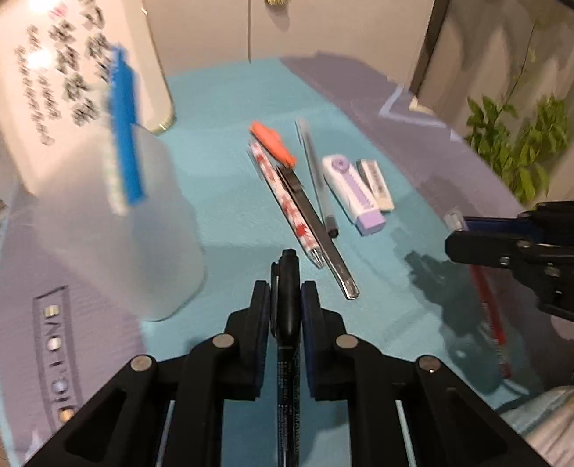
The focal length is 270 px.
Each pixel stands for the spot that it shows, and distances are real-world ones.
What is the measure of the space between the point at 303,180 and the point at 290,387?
169 millimetres

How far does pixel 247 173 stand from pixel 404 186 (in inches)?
5.73

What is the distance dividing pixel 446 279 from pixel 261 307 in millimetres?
155

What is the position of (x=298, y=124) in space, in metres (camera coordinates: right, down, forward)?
(0.012, -0.117, 0.272)

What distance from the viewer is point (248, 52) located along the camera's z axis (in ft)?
1.671

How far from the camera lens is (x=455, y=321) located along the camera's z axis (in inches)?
6.33

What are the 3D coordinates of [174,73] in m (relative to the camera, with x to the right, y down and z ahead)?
(-0.250, -0.351, 0.483)

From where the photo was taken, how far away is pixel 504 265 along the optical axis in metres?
0.102

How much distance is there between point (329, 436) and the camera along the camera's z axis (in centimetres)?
12.0

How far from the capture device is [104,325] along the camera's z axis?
145 millimetres

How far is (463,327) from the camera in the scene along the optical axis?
6.22 inches

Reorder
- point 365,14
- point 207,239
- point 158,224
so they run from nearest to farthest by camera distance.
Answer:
point 158,224 < point 207,239 < point 365,14

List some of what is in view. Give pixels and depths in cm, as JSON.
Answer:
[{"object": "black marker", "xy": [288, 287], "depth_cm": 12.1}]

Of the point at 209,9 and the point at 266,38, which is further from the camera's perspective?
the point at 266,38

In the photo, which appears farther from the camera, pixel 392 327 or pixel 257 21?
pixel 257 21

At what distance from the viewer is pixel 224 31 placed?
445mm

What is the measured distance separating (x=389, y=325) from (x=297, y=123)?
0.713 ft

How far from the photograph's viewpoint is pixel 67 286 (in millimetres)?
155
